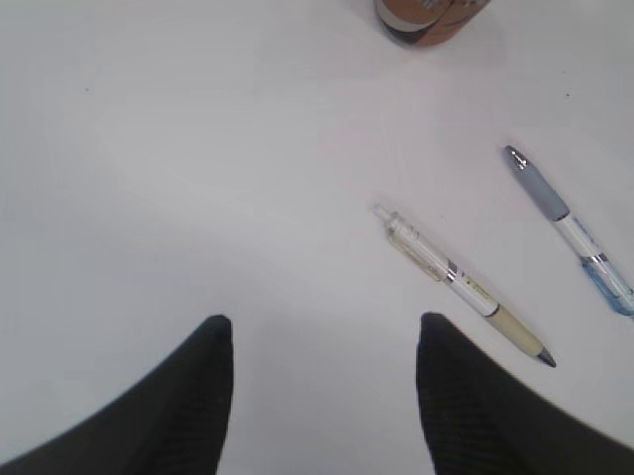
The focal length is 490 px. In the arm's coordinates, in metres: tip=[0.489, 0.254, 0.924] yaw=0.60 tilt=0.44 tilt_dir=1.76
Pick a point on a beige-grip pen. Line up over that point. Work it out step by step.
Beige-grip pen: at (403, 235)
Spot straight below the gripper: (270, 284)
Gap right in the image ≈ 0.077 m
Gap up in the image ≈ 0.030 m
Image right, in the arm's axes = (cos(yaw), sin(yaw)) = (cos(0.60), sin(0.60)) = (0.825, 0.565)
Image up, in the arm's axes = (-sin(yaw), cos(yaw)) = (-0.565, 0.825)
Move = gap right · image right + gap up · image up = 0.077 · (0.825, 0.565) + 0.030 · (-0.565, 0.825) = (0.047, 0.068) m
Goal = tip + move = (0.489, 0.254) + (0.047, 0.068) = (0.536, 0.322) m
Length of the move = √(0.047² + 0.068²) = 0.083 m
Already lined up (within 0.02 m)? 0.083 ≥ 0.02, so no
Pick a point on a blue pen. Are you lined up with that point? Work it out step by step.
Blue pen: at (597, 266)
Spot straight below the gripper: (270, 284)
Gap right in the image ≈ 0.207 m
Gap up in the image ≈ 0.010 m
Image right, in the arm's axes = (cos(yaw), sin(yaw)) = (cos(0.60), sin(0.60)) = (0.825, 0.565)
Image up, in the arm's axes = (-sin(yaw), cos(yaw)) = (-0.565, 0.825)
Move = gap right · image right + gap up · image up = 0.207 · (0.825, 0.565) + 0.010 · (-0.565, 0.825) = (0.165, 0.125) m
Goal = tip + move = (0.489, 0.254) + (0.165, 0.125) = (0.654, 0.379) m
Length of the move = √(0.165² + 0.125²) = 0.207 m
Lined up (within 0.02 m)? 0.207 ≥ 0.02, so no
